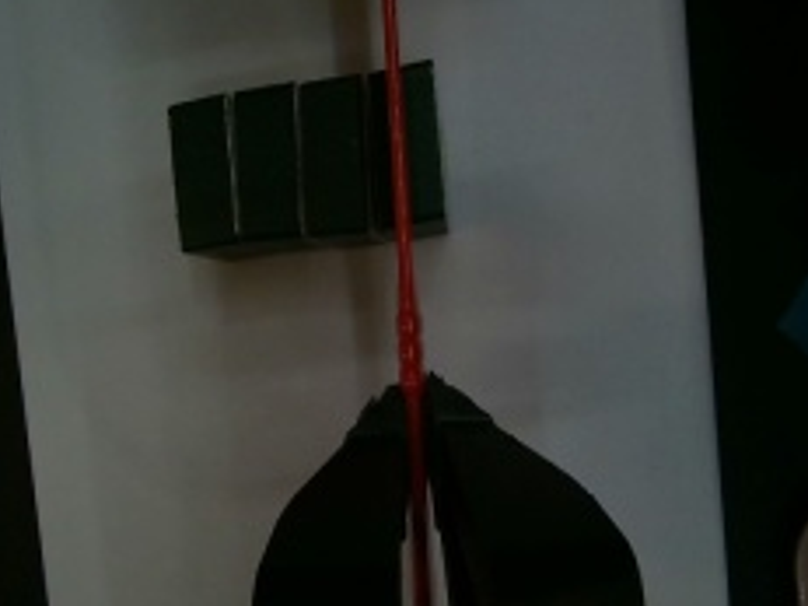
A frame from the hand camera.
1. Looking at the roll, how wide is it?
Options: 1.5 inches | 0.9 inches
0.9 inches
